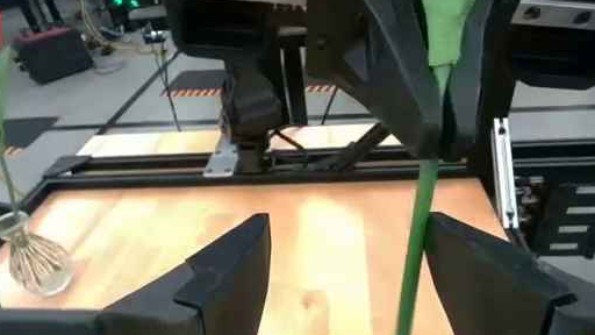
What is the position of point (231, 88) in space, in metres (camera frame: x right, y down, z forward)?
(-0.093, -0.112, 0.542)

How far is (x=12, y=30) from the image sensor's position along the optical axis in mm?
3931

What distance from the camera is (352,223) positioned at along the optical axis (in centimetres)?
53.6

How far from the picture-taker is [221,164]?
653 millimetres

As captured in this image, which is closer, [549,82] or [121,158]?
[549,82]

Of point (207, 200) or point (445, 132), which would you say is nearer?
point (445, 132)

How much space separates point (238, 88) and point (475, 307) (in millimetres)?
499

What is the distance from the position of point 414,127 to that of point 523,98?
2923 mm

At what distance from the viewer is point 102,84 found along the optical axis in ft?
11.258

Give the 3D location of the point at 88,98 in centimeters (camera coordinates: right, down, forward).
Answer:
(-175.0, -58.1, 321.2)

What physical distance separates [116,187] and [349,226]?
410mm

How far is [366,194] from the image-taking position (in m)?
0.582

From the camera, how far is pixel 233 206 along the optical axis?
59.4 centimetres

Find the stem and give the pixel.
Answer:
(415, 236)

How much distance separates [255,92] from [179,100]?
258.3cm

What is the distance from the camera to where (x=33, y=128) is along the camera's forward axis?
9.406 feet

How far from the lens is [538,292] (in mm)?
60

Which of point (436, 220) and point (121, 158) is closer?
point (436, 220)
